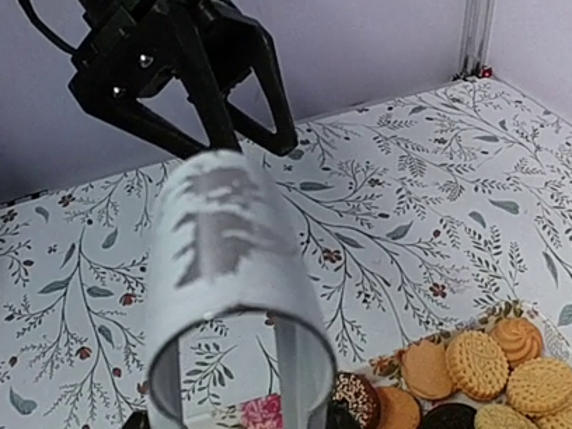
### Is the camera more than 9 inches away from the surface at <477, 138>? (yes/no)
Yes.

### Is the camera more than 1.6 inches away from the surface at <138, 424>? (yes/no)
Yes.

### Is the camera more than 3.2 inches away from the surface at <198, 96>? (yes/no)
Yes.

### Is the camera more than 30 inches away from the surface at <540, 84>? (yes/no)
No.

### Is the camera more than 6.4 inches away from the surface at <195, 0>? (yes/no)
Yes.

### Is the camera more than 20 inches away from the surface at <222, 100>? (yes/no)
No.

